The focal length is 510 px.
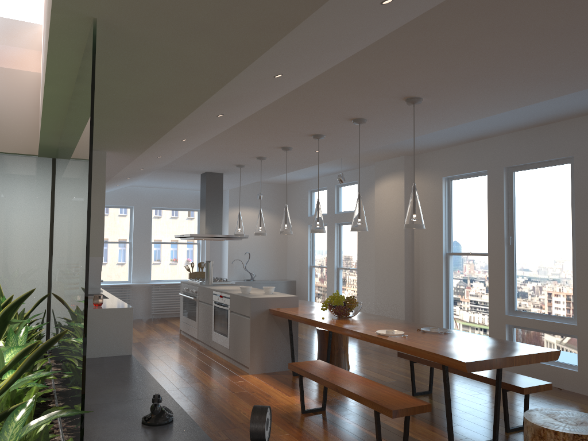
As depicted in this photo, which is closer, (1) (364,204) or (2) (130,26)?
(2) (130,26)

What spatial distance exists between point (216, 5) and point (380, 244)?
6.08m

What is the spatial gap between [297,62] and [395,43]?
569 millimetres

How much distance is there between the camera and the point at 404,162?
7200 millimetres

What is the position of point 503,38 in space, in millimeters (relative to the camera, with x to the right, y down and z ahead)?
(1129, -983, 2746)

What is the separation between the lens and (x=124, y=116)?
346cm

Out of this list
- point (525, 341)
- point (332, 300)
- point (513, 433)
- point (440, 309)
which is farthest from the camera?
point (440, 309)

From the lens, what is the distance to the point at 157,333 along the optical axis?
809 cm

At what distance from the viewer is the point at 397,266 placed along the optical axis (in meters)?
7.27

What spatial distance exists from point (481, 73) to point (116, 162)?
374cm

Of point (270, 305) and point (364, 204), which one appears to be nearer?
point (270, 305)

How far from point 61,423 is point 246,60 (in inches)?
87.5

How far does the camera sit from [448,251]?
6.68 metres

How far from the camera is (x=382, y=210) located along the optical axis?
762 cm

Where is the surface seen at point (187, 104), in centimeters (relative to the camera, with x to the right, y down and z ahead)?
(-66, -72, 315)

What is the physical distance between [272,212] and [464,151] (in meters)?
4.95

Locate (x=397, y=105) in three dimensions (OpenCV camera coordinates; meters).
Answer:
(0.83, -0.91, 4.07)

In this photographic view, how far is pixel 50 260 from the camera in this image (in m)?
5.09

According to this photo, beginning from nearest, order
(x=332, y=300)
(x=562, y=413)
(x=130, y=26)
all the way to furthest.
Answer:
(x=130, y=26) → (x=562, y=413) → (x=332, y=300)

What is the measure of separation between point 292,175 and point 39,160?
496 cm

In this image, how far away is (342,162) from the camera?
786 centimetres

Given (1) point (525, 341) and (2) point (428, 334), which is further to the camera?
(1) point (525, 341)

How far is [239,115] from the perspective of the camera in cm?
421
